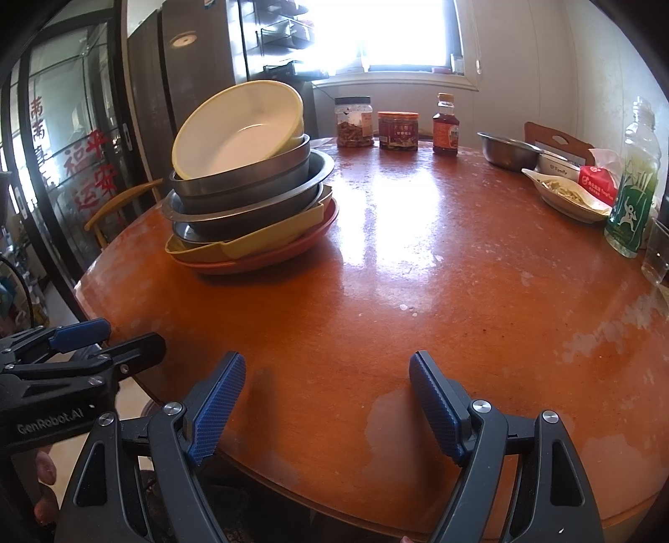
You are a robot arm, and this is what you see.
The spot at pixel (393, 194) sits 31 cm from the camera.
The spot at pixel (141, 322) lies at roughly 17 cm from the camera.
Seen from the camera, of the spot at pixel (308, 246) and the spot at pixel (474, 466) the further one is the spot at pixel (308, 246).
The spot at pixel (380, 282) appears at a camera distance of 18 cm.
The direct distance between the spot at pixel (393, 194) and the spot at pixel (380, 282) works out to 18 cm.
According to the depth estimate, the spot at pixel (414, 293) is 17 cm from the camera.
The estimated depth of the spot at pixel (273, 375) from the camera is 13 cm.
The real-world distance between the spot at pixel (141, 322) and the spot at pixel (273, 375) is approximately 13 cm.
